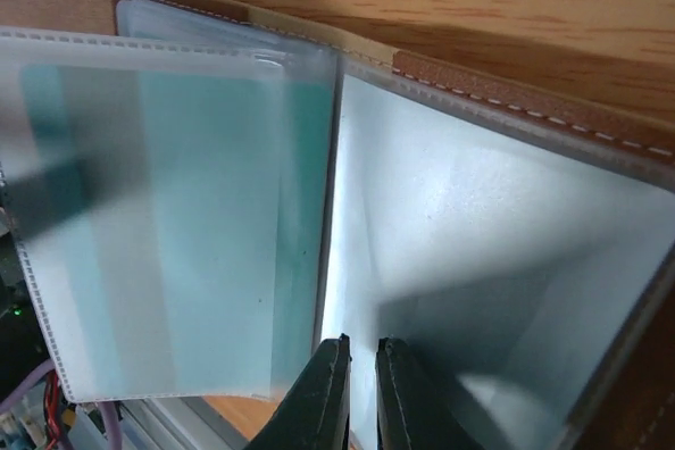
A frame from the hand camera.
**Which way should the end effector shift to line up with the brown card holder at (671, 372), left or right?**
Right

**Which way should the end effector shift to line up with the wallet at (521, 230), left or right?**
Right

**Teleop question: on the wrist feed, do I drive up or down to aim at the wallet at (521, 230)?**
Up

